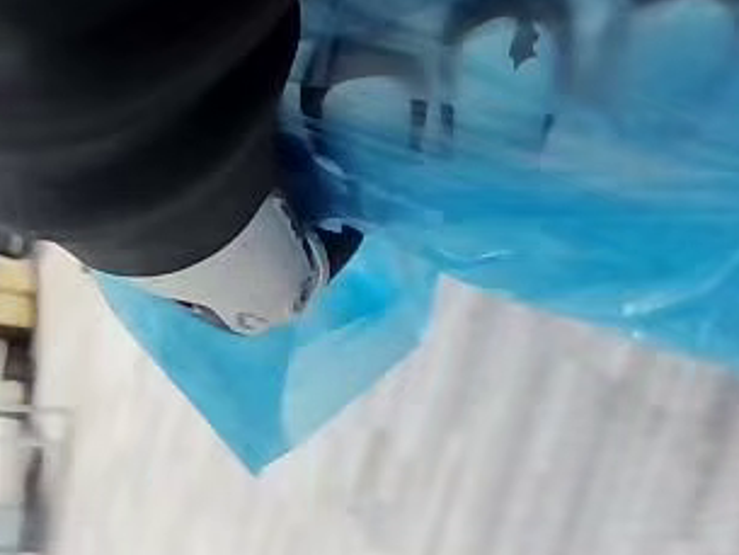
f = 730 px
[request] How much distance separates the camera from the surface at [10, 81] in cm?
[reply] 10.0 centimeters
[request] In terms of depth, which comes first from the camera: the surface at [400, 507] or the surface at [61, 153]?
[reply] The surface at [61, 153]
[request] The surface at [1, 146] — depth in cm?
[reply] 9.6 centimeters
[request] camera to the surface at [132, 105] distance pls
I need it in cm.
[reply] 8.2 centimeters
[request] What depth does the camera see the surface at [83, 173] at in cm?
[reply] 9.2 centimeters
